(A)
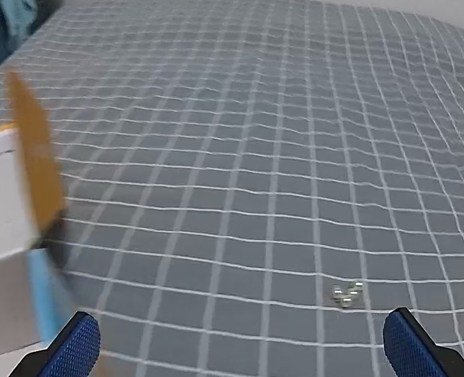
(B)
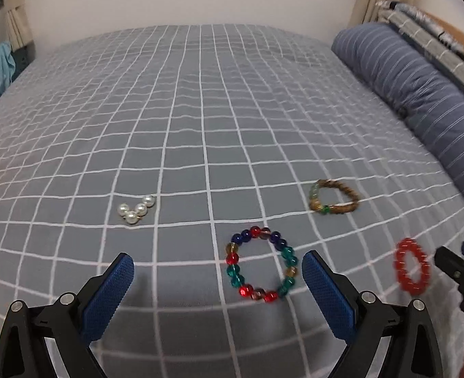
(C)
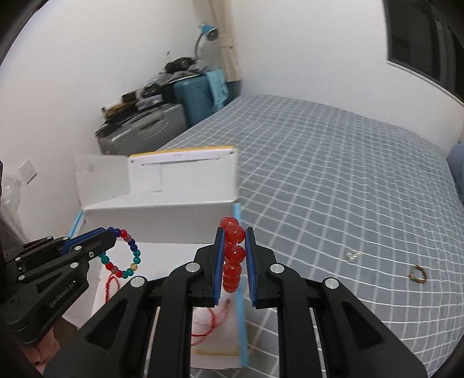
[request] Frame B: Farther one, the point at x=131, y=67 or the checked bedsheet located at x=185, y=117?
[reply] The point at x=131, y=67
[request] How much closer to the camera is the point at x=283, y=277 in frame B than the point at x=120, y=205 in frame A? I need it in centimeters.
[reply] 24.6 cm
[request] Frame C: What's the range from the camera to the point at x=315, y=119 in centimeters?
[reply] 80.7 cm
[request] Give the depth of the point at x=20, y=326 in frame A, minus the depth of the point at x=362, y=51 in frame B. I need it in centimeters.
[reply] -31.0 cm
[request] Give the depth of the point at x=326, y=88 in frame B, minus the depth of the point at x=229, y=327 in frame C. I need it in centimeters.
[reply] 26.6 cm
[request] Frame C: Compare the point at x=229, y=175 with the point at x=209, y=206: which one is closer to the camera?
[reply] The point at x=209, y=206
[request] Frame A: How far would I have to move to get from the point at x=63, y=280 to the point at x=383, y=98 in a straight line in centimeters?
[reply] 60.4 cm
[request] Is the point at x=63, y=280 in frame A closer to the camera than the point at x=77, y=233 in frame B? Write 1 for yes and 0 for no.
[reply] 0
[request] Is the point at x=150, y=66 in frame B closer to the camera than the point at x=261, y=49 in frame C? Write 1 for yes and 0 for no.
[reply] 1
